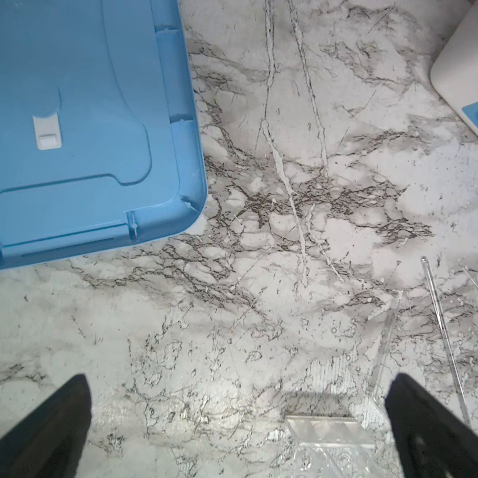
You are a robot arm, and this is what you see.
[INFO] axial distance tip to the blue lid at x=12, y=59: 21 cm.
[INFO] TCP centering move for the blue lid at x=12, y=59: 18 cm to the left, 9 cm up.
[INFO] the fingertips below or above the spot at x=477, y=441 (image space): Above.
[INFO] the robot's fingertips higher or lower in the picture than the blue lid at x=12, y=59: Lower.
